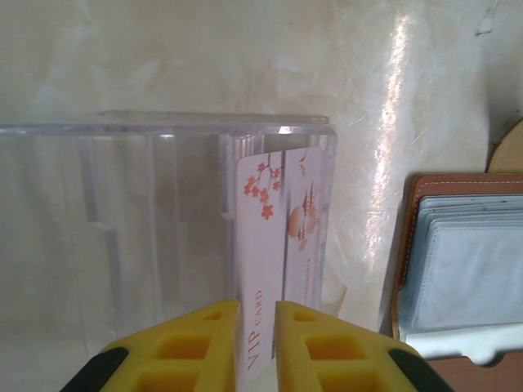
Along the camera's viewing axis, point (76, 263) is 137 millimeters out.
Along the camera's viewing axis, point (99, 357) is 61 millimeters out.
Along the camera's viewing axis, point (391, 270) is 166 millimeters out.
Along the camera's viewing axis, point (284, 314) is 81 millimeters out.
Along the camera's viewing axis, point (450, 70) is 142 millimeters out.
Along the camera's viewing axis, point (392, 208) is 156 millimeters out.
